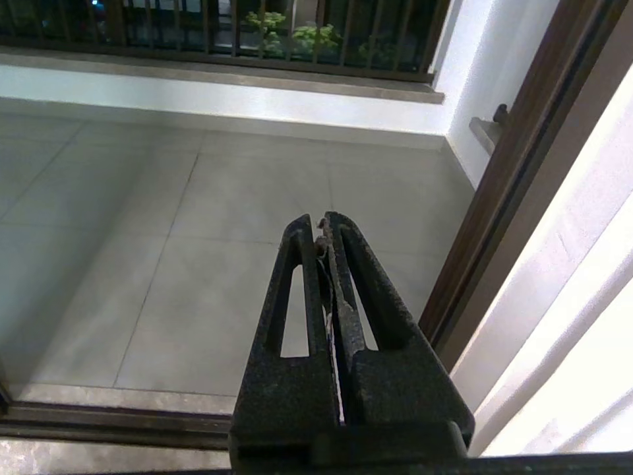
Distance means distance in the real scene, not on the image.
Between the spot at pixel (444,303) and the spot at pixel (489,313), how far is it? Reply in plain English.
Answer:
The estimated distance from the spot at pixel (444,303) to the spot at pixel (489,313) is 0.3 feet.
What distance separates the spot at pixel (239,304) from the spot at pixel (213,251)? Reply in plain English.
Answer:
The actual distance between the spot at pixel (239,304) and the spot at pixel (213,251) is close to 0.7 feet.
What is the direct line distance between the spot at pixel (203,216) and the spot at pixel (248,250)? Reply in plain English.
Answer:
Measured in 3D, the distance from the spot at pixel (203,216) to the spot at pixel (248,250) is 0.7 feet.
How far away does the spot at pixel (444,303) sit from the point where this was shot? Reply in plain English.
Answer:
The distance from the camera to the spot at pixel (444,303) is 2.7 feet.
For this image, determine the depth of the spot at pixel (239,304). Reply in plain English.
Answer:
The spot at pixel (239,304) sits 4.0 feet from the camera.
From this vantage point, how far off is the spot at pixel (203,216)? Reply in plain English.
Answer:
Looking through the camera, the spot at pixel (203,216) is about 4.7 feet away.
